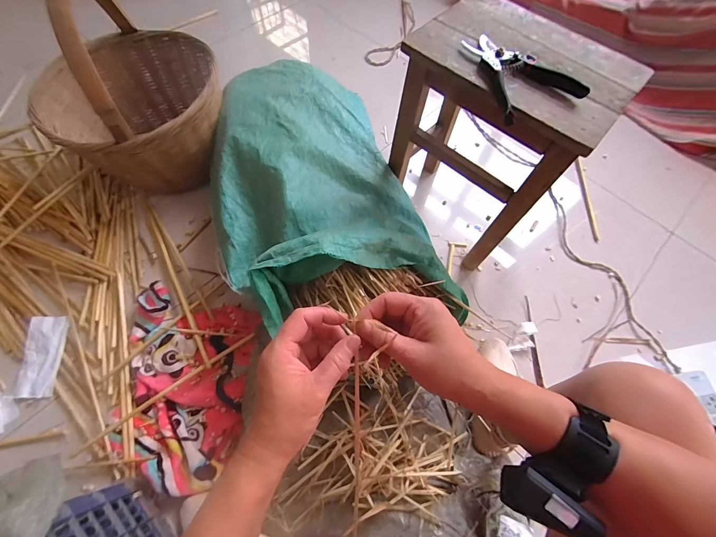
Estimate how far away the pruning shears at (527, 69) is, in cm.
51.4
